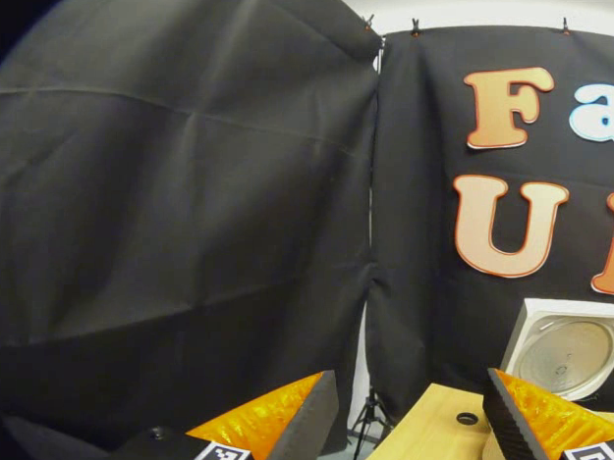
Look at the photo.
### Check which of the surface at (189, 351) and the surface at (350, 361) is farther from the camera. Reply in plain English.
The surface at (350, 361) is deeper.

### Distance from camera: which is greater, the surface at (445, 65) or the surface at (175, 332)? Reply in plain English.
It's the surface at (445, 65).

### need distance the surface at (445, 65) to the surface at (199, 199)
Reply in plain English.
About 35.4 inches.

